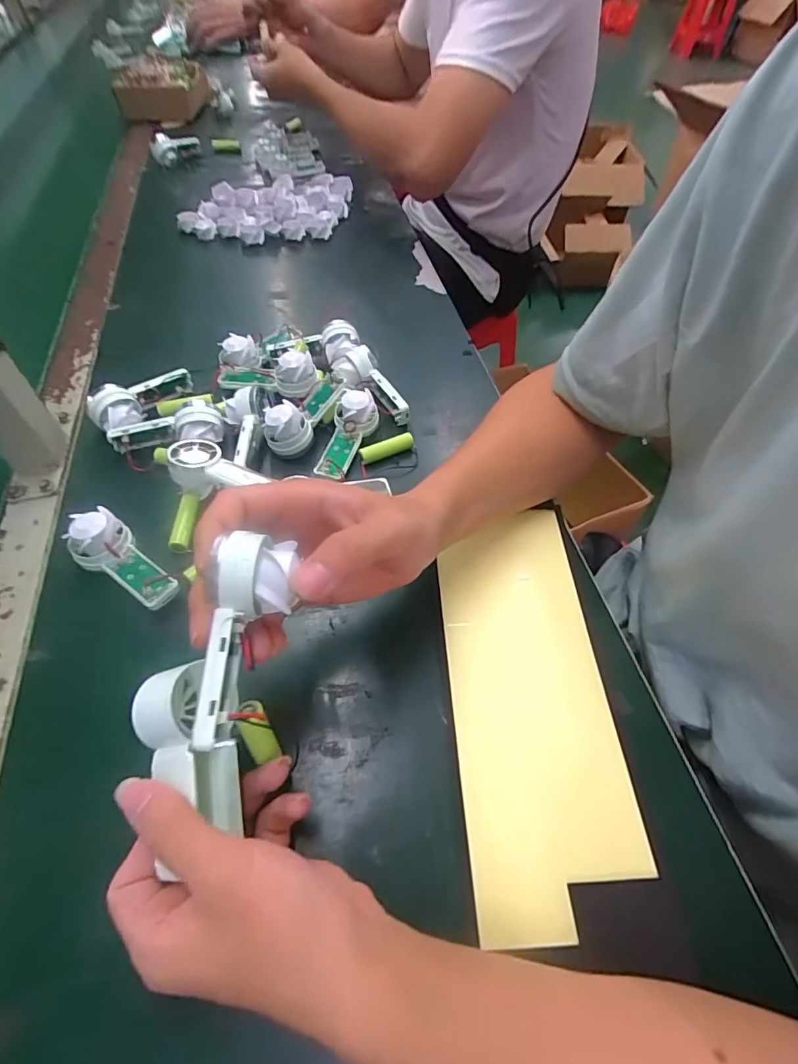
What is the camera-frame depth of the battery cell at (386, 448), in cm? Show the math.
Opposite edges: (360, 458), (413, 439)
True span parallel to the image plane ≈ 5.1 cm
Span in the image = sqrt((413 - 360)^2 + (458 - 439)^2) = 56 px
Focal length ≈ 490 px
Distance from the camera = focal length * true span / span in the image = 490 * 5.1 / 56 = 44.6 cm
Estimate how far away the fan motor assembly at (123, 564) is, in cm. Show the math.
Opposite edges: (69, 515), (168, 603)
True span parallel to the image plane ≈ 9.4 cm
Span in the image = sqrt((168 - 69)^2 + (603 - 515)^2) = 132 px
Distance from the camera = focal length * true span / span in the image = 490 * 9.4 / 132 = 34.9 cm
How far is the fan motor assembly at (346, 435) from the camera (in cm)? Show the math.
Opposite edges: (366, 388), (334, 480)
True span parallel to the image plane ≈ 8.6 cm
Span in the image = sqrt((366 - 334)^2 + (480 - 388)^2) = 97 px
Distance from the camera = focal length * true span / span in the image = 490 * 8.6 / 97 = 43.4 cm
